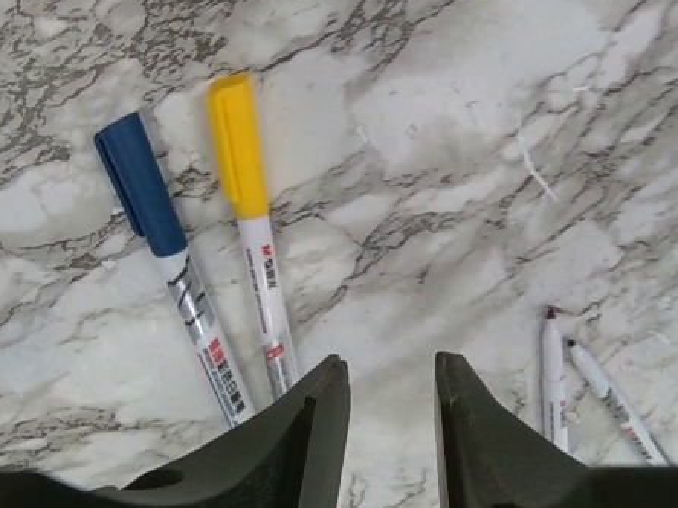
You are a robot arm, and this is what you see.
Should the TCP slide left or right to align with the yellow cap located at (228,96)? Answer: left
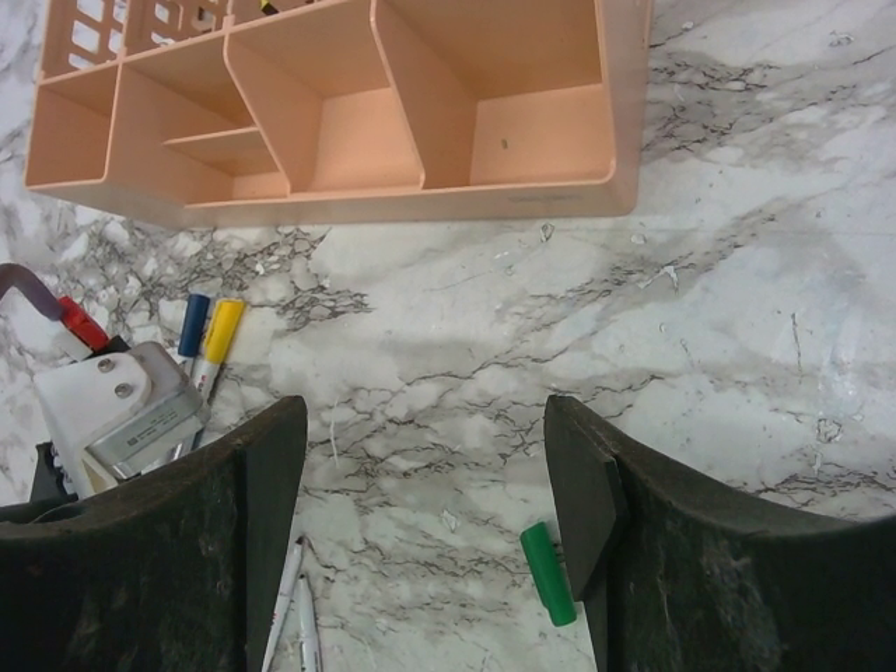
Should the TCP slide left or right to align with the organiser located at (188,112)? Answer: left
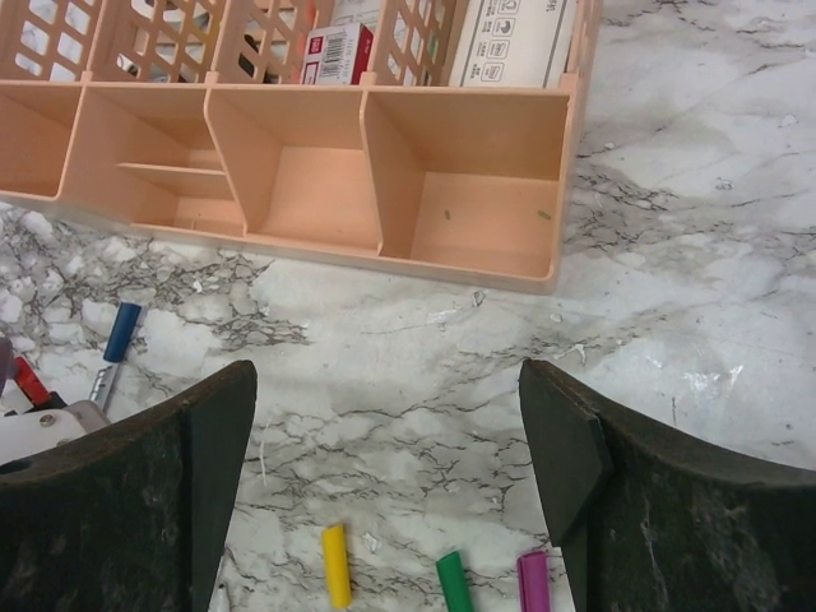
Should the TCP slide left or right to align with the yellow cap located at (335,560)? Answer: left
